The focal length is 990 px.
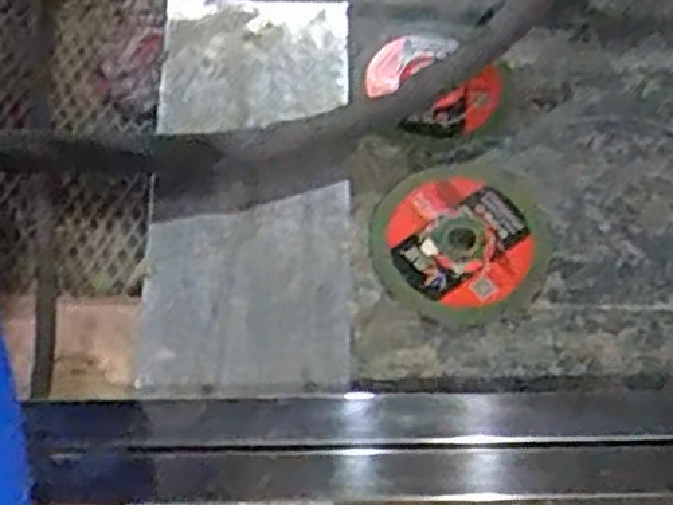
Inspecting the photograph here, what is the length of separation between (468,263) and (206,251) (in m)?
0.145

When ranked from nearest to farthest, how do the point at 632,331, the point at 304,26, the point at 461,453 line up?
the point at 461,453
the point at 632,331
the point at 304,26

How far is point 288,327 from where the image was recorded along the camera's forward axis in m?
0.530

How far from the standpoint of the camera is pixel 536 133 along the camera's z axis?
607 millimetres

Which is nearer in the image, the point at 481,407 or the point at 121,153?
the point at 481,407

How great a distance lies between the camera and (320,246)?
0.551m

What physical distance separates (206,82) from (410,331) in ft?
0.657

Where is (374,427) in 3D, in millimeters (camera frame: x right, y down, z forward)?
(18, 84, 472)

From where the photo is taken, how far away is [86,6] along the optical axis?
1633 millimetres

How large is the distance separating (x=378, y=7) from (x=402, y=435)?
11.54 inches

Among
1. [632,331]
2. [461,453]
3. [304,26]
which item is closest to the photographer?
[461,453]

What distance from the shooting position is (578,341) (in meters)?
0.537

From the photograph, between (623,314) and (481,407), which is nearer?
(481,407)

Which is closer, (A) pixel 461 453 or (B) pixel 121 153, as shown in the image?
(A) pixel 461 453

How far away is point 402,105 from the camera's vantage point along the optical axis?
1.953 ft

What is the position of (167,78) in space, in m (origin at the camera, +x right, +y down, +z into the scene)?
(-0.101, -0.103, 0.606)

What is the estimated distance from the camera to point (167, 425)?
0.469m

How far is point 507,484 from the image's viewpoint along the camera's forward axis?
1.497 ft

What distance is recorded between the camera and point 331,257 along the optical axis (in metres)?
0.547

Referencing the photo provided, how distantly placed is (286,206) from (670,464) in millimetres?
248

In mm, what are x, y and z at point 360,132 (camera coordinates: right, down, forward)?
(14, -70, 594)

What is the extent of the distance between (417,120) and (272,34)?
4.23 inches

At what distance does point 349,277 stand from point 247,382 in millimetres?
84
